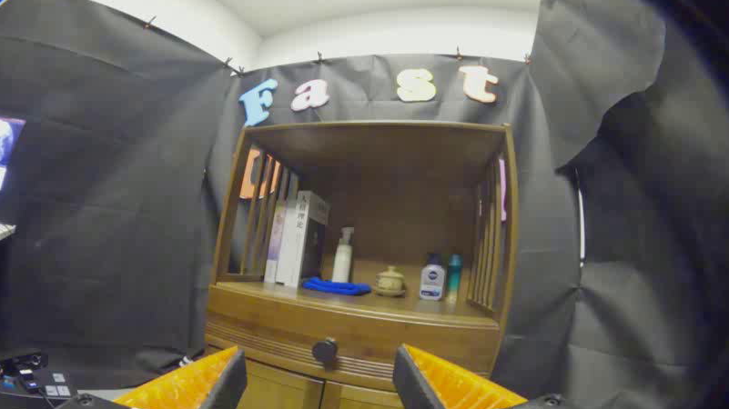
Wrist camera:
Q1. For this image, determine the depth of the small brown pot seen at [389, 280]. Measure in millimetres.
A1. Its depth is about 717 millimetres.

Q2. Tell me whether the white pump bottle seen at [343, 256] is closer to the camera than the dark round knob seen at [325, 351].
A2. no

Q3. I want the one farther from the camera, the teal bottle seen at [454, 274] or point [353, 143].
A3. Probably the teal bottle seen at [454, 274].

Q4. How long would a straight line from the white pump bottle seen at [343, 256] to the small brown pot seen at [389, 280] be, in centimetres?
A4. 14.9 centimetres

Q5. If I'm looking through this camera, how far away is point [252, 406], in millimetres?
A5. 404 millimetres, roughly.

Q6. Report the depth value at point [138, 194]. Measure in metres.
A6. Roughly 0.972 metres.

